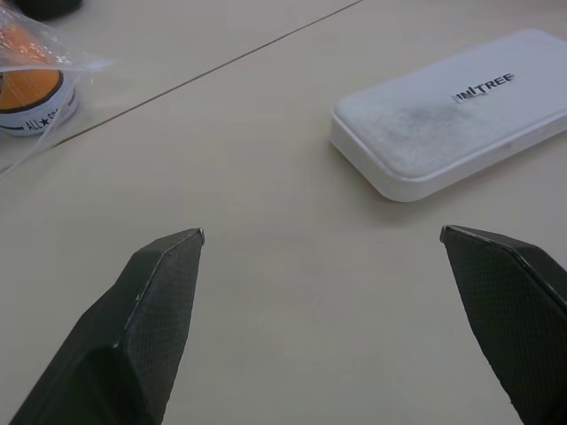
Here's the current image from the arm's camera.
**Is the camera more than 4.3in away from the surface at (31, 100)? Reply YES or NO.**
YES.

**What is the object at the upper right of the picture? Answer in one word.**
Case

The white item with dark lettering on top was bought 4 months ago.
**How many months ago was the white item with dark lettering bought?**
It was bought 4 months ago.

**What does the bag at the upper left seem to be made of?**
It seems to be made of clear plastic.

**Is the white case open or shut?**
Shut

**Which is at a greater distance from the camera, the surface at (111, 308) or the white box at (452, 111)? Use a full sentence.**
When the surface at (111, 308) and the white box at (452, 111) are compared by camera distance, the farther is the white box at (452, 111).

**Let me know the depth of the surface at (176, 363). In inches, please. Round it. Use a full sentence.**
The picture puts the surface at (176, 363) at a depth of 3in.

